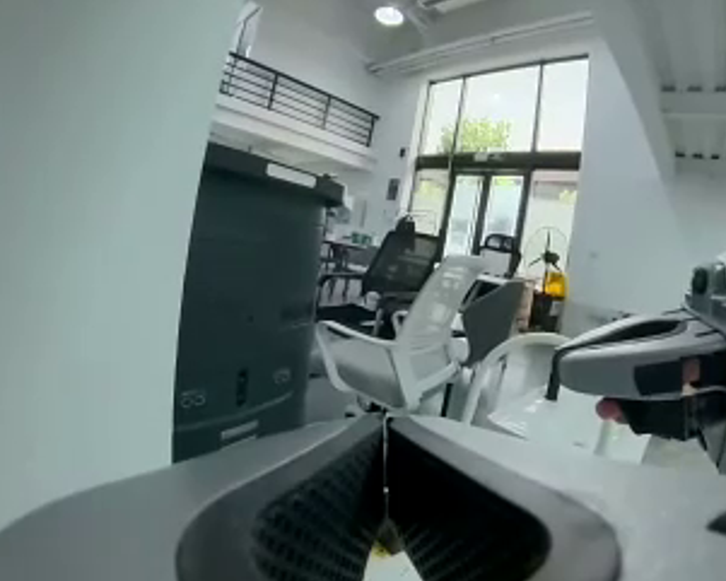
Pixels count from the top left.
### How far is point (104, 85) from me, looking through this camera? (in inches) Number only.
9.1

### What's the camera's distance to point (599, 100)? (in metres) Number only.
4.178

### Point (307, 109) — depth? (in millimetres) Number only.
6165

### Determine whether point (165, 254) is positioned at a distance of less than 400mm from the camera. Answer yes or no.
Yes.

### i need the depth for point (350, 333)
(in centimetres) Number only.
121.7

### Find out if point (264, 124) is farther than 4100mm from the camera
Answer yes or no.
Yes.

